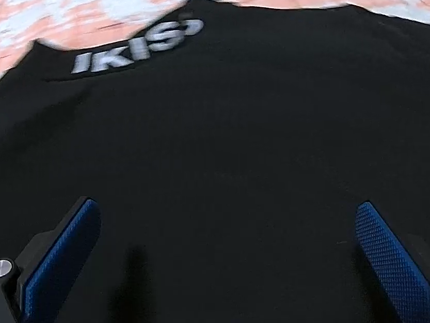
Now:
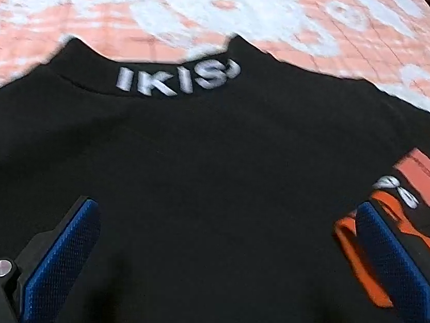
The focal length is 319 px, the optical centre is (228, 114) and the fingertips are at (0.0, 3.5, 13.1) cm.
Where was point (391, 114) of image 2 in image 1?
[389, 33]
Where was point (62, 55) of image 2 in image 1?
[27, 58]
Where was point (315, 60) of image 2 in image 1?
[296, 0]
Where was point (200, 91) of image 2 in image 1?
[157, 54]
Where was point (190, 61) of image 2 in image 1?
[142, 30]
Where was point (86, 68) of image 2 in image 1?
[48, 63]
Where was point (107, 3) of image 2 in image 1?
[79, 5]
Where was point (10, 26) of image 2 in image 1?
out of view
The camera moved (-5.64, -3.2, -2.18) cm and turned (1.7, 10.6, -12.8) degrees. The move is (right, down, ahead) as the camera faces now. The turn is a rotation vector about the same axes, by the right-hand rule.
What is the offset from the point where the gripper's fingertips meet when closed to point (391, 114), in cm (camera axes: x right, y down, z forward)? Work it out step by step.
Match in image 1: (389, 33)
Lens distortion: large, but it mostly cancels out here
Corrected for the turn = (389, 33) rotated by (-1.7, -10.6, 12.8) degrees = (332, 77)
Shift in x = 332 − 391 = -59 px
Pixels from centre = 332 − 228 = 104 px
Depth = (focal length × move right − pixels from centre × move ahead) / shift = (319 × (-5.64) − 104 × (-2.18)) / (-59) = (-1799.16 − (-226.72)) / (-59) = -1572.44 / (-59) = 26.7 cm
Right of the camera ≈ 15.1 cm
Down from the camera ≈ 0.0 cm
Offset = (right, down, depth) − fingertips = (15.1, 0.0, 26.7) − (0.0, 3.5, 13.1) = (15.1, -3.5, 13.6) cm
Between the fingers? no
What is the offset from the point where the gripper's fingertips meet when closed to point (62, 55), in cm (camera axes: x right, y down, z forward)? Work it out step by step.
Match in image 1: (27, 58)
Lens distortion: too large to triangulate
Depth by eye ≈ 19.0 cm
Right of the camera ≈ -11.1 cm
Down from the camera ≈ -3.9 cm
Offset = (right, down, depth) − fingertips = (-11.1, -3.9, 19.0) − (0.0, 3.5, 13.1) = (-11.1, -7.4, 5.9) cm
Between the fingers? no
